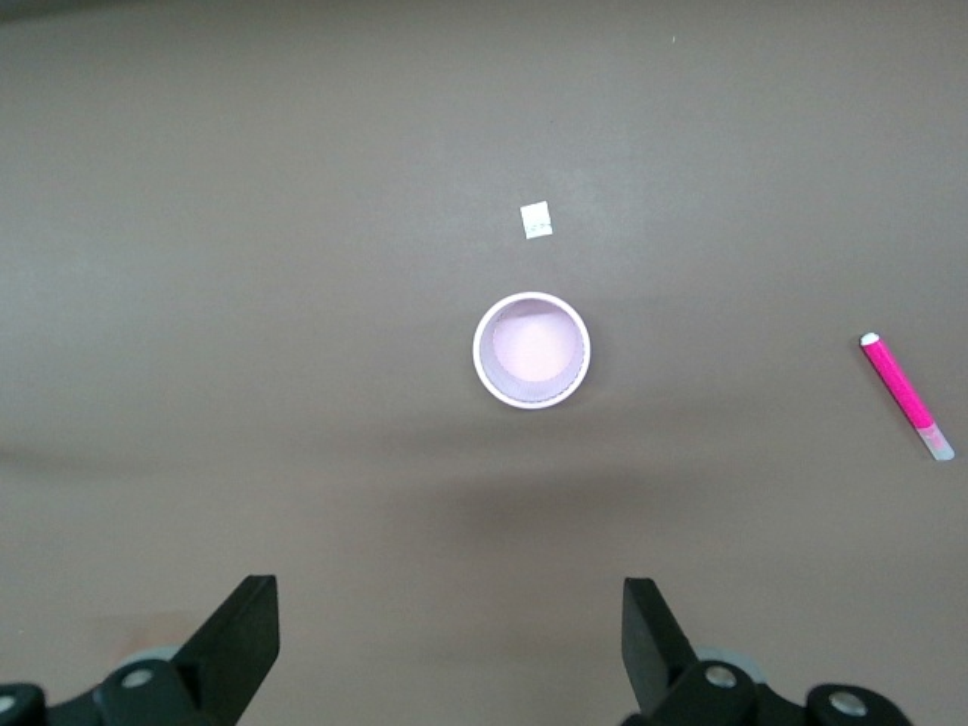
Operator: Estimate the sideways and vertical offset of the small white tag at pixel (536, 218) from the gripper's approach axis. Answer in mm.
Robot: 52mm to the right, then 165mm up
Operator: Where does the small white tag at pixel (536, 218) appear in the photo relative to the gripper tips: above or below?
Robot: above
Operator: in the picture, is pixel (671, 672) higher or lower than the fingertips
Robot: lower
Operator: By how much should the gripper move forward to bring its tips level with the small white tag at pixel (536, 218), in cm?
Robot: 37.4cm
